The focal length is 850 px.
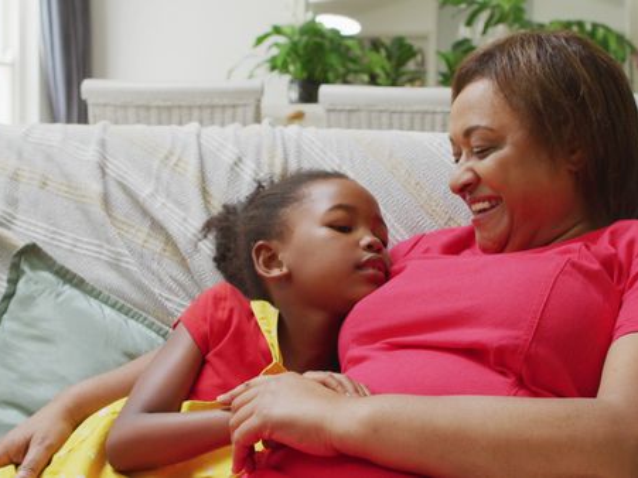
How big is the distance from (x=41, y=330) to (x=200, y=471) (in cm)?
50

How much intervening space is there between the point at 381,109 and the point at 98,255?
120 centimetres

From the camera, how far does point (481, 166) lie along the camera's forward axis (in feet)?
3.67

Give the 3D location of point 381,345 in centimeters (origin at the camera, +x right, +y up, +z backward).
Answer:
(8, -14, -109)

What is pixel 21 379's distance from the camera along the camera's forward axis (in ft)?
4.70

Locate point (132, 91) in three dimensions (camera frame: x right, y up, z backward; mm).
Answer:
(-607, 481, -2762)

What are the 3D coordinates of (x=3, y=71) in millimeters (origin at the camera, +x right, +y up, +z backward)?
(-1996, 1061, -5357)

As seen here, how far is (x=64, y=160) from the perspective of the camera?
169cm

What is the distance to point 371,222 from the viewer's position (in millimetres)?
1318

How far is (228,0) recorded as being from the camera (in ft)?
17.8

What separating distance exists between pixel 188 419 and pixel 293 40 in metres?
2.83

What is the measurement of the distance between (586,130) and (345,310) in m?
0.41

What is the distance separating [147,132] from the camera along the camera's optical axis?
177cm

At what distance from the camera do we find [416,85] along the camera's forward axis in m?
4.48

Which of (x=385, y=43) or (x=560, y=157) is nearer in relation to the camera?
(x=560, y=157)

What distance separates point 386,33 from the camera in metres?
4.68

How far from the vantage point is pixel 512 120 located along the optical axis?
111 centimetres

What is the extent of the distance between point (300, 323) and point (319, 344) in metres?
0.04

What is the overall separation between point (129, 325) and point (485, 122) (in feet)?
2.36

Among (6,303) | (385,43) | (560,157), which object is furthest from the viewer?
(385,43)

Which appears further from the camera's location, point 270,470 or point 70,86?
point 70,86

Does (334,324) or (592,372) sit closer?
(592,372)

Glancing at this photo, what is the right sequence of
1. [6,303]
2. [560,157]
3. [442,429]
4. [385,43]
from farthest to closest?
[385,43] → [6,303] → [560,157] → [442,429]
